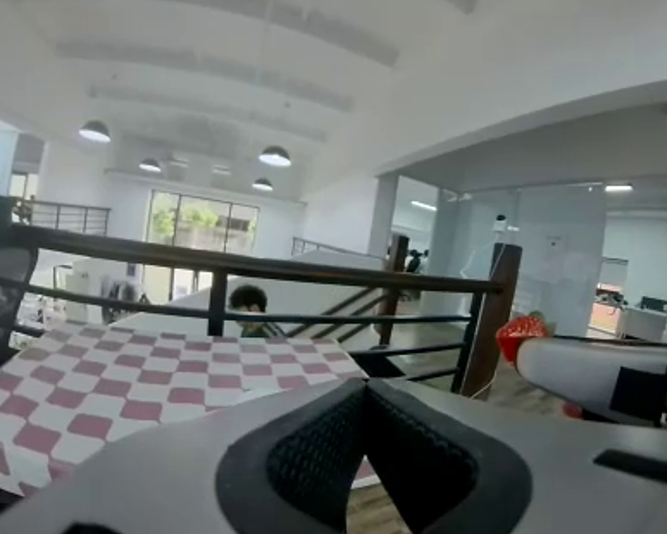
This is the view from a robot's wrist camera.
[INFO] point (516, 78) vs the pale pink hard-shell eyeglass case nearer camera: Can't see any pale pink hard-shell eyeglass case
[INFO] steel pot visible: False
